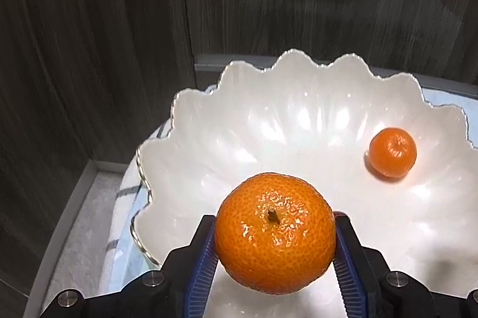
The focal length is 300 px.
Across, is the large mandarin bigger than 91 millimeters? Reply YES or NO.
NO
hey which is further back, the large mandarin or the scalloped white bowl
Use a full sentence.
Of the two, the large mandarin and the scalloped white bowl, the farther is the scalloped white bowl.
